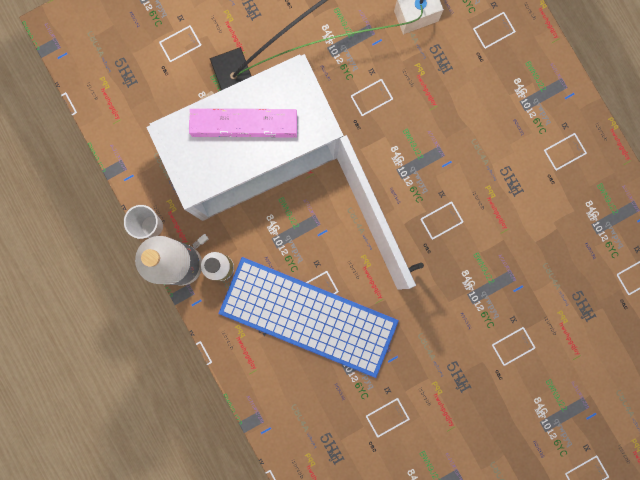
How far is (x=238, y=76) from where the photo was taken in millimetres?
1628

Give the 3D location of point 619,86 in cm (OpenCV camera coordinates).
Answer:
(89.4, -45.8, 230.4)

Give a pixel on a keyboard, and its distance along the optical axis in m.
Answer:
[308, 317], 1.623 m

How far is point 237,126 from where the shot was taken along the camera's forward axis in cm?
140.5

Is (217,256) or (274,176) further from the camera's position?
(274,176)

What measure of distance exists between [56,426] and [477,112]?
4.867 feet

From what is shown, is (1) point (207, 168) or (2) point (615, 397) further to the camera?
(2) point (615, 397)

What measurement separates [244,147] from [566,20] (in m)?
1.338

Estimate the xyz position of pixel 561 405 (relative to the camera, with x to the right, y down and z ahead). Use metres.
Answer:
(0.508, 0.348, 1.624)

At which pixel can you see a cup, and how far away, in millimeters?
(142, 222), 1645 millimeters

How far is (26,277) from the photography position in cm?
226.4

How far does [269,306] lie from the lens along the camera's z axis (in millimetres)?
1622

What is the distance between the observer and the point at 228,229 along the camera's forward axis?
165.0 centimetres

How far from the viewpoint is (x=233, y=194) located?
1640mm

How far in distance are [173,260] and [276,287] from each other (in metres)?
0.299

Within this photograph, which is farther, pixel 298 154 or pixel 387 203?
pixel 387 203

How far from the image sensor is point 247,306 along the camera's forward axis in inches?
63.85

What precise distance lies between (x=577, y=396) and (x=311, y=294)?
60.0 cm

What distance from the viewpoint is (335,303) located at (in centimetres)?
162.2
